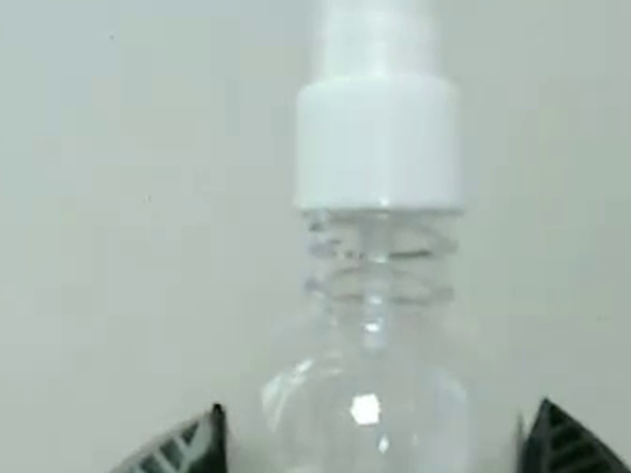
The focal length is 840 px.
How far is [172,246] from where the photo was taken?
1.470 ft

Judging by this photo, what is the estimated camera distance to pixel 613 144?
0.476 metres

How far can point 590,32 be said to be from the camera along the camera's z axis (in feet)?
1.475

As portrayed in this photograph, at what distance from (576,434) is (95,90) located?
0.339 metres

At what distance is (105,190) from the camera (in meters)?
0.429

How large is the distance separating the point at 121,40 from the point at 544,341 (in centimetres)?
30.5

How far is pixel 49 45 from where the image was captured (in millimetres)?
400

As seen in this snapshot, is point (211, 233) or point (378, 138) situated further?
point (211, 233)

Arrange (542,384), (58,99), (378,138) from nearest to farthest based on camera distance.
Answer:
1. (378,138)
2. (58,99)
3. (542,384)

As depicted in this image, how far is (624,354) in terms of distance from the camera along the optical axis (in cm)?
53.7

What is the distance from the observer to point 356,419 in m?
0.117

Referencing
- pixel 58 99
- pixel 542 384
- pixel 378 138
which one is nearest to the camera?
pixel 378 138

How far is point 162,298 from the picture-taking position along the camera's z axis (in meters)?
0.457

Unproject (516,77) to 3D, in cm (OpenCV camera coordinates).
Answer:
(10.7, -8.4, 45.2)

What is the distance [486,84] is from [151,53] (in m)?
0.174

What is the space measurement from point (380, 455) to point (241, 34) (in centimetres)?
33.0

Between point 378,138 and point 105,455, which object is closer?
point 378,138

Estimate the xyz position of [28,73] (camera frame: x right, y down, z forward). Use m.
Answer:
(-0.134, -0.076, 0.402)

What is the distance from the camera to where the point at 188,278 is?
1.498 ft

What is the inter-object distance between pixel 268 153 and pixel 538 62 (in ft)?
0.495

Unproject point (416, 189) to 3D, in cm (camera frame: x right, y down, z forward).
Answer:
(1.3, -0.6, 11.1)

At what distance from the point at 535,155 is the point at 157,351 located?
0.779 feet

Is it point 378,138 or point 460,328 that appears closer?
point 378,138
